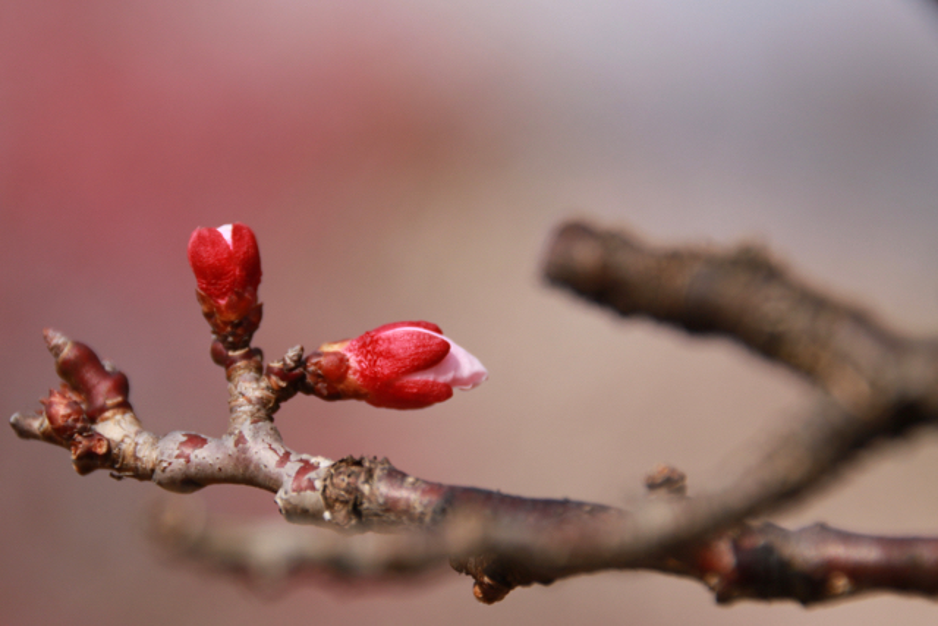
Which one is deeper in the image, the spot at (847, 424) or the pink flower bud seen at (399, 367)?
the pink flower bud seen at (399, 367)

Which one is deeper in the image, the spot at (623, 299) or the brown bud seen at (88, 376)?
the brown bud seen at (88, 376)

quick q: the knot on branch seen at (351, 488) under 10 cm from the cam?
yes

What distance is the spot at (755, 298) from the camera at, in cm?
4 cm

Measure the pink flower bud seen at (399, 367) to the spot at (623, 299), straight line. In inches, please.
1 in

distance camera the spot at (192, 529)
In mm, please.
41 mm

